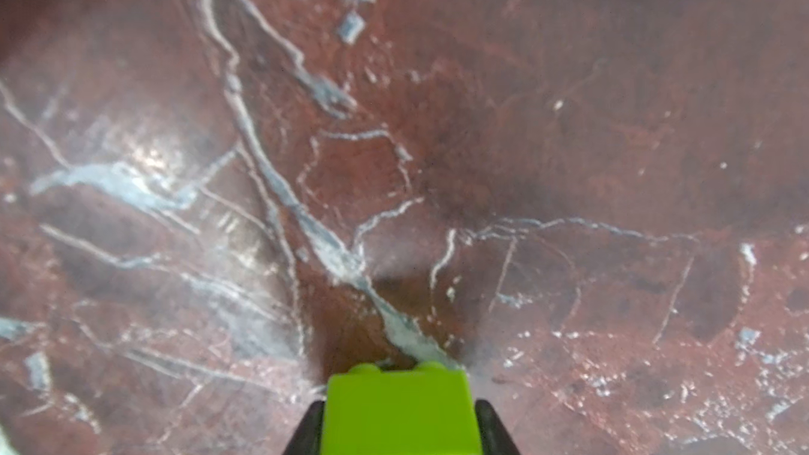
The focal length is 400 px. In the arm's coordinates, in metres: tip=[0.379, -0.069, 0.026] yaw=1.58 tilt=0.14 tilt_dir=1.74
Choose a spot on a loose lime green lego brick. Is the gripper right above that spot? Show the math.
Loose lime green lego brick: at (400, 452)
Where the gripper would land: (399, 416)
Offset right in the image ≈ -0.002 m
Offset up in the image ≈ 0.012 m, ignoring height (the point only appears below the landing spot because of the viewpoint)
Image right, in the arm's axes = (cos(yaw), sin(yaw)) = (cos(1.58), sin(1.58)) = (-0.009, 1.000)
Image up, in the arm's axes = (-sin(yaw), cos(yaw)) = (-1.000, -0.009)
Move = offset right · image right + offset up · image up = -0.002 · (-0.009, 1.000) + 0.012 · (-1.000, -0.009) = (-0.012, -0.002) m
Goal = tip + move = (0.379, -0.069) + (-0.012, -0.002) = (0.367, -0.071) m
Distance to move = √((-0.012)² + (-0.002)²) = 0.012 m
Lined up (within 0.02 m)? 0.012 < 0.02, so yes
